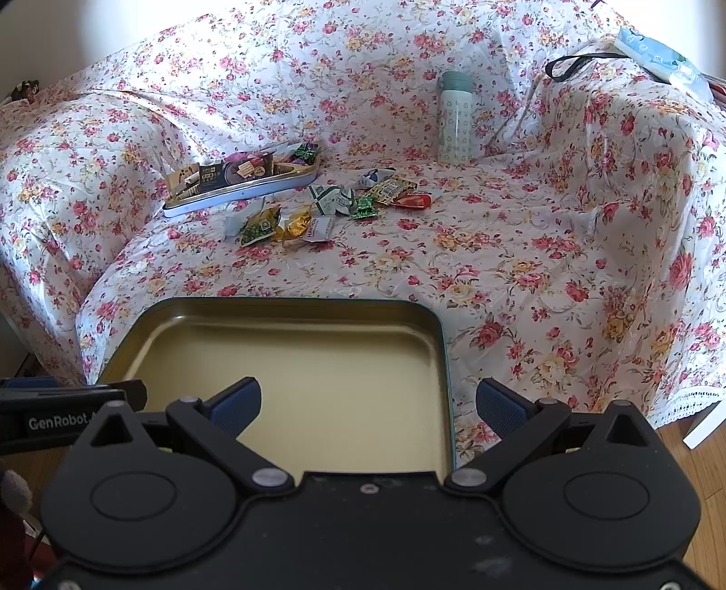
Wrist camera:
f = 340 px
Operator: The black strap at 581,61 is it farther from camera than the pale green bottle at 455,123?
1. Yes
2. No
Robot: 2
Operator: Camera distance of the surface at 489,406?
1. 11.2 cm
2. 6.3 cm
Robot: 1
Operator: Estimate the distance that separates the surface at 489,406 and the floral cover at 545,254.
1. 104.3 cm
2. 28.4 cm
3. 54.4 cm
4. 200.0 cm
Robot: 2
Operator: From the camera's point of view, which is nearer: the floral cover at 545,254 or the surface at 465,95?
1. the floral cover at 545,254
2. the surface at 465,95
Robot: 1
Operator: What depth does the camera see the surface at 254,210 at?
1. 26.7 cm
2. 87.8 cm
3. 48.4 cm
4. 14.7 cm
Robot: 3
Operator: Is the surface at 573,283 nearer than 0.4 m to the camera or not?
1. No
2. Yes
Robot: 2
